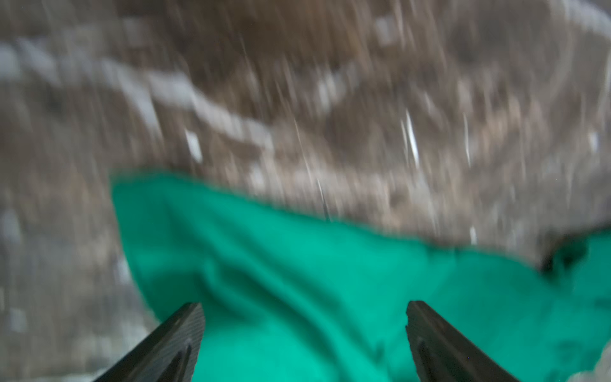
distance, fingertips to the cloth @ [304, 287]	48 mm
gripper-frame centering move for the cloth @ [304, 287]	1 mm to the right and 30 mm down
